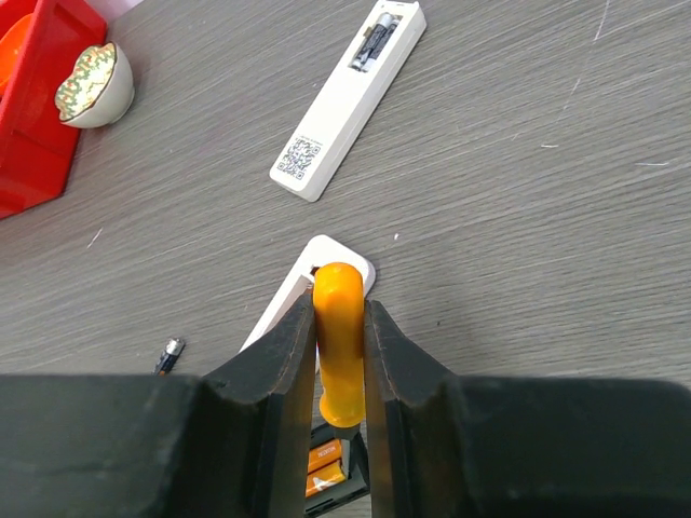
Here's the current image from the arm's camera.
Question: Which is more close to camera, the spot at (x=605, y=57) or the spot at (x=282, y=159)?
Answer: spot at (x=605, y=57)

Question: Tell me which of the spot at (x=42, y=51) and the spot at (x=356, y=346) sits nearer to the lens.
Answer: spot at (x=356, y=346)

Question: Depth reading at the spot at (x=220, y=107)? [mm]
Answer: 372

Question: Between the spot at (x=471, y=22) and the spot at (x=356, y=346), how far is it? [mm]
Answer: 243

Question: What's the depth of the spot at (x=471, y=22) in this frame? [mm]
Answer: 274

